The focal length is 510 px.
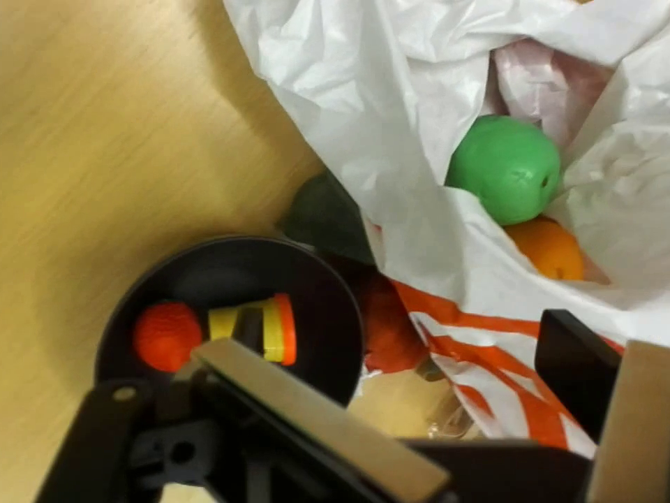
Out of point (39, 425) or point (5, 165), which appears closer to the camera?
point (5, 165)

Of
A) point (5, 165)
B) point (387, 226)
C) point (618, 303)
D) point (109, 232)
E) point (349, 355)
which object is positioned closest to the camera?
point (618, 303)

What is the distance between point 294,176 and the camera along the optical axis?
1.202ft

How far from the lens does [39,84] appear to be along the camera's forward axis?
28.9 centimetres

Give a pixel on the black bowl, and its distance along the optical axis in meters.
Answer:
[248, 270], 0.363 meters

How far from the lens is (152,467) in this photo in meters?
0.106

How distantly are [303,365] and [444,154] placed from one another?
18.5cm

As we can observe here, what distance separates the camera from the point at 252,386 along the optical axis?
100 millimetres

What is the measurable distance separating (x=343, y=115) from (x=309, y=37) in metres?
0.042

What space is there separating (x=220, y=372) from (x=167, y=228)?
255 millimetres

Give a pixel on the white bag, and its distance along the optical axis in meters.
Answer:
[436, 228], 0.233 meters

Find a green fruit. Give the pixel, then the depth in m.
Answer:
(507, 168), 0.367 m

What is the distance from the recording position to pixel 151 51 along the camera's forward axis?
307 mm

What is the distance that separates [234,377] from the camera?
0.339 feet

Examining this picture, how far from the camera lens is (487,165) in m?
0.370

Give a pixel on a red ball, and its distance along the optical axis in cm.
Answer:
(167, 337), 32.3 cm

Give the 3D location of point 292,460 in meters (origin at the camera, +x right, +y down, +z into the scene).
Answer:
(-0.007, 0.035, 0.086)

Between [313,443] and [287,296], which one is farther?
[287,296]

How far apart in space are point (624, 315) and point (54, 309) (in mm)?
321

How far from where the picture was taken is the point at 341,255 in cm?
38.9

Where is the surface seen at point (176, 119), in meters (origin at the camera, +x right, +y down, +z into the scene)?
(-0.102, -0.085, 0.324)
